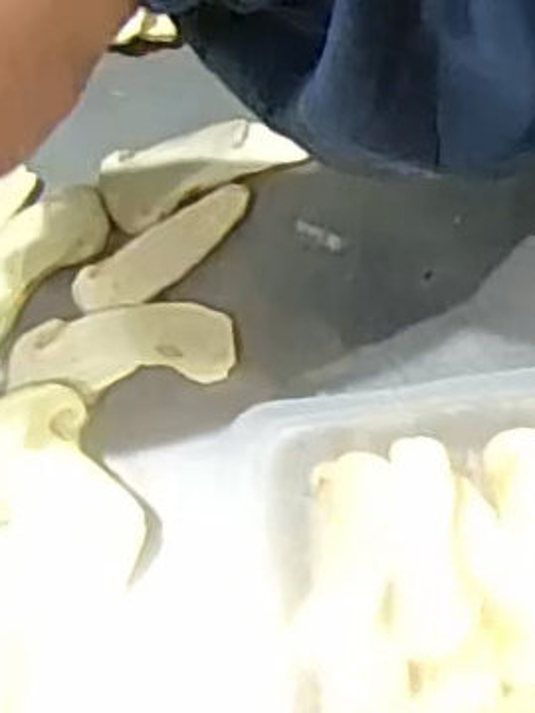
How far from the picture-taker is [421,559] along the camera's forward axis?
11.77 inches

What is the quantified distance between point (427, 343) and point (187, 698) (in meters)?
0.12

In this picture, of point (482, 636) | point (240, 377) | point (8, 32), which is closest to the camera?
point (8, 32)

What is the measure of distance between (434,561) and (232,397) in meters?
0.08

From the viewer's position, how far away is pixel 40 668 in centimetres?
31.5

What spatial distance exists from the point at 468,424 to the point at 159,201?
0.422 feet

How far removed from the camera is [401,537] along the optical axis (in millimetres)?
302

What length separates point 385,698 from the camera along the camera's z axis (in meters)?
0.28

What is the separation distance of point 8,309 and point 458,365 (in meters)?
0.14

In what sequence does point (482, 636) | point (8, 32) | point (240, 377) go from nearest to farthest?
point (8, 32)
point (482, 636)
point (240, 377)

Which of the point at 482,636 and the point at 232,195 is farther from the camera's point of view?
the point at 232,195

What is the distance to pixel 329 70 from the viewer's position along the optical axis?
0.788ft

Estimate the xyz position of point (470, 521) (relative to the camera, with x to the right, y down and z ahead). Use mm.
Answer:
(55, 45, 301)

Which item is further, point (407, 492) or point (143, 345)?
point (143, 345)

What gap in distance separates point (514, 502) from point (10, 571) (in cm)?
14.5

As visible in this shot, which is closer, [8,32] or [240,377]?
[8,32]

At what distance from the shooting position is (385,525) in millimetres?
305

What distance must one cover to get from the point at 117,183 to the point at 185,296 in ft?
0.16

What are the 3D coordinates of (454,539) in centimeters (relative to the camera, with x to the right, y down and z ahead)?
(5.0, 4.9, 29.9)

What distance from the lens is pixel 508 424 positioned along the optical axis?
0.31 metres

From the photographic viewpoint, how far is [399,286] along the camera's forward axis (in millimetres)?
347

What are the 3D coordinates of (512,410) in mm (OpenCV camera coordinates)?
(68, 15, 310)

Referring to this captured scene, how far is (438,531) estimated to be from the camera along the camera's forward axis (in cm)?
30.1
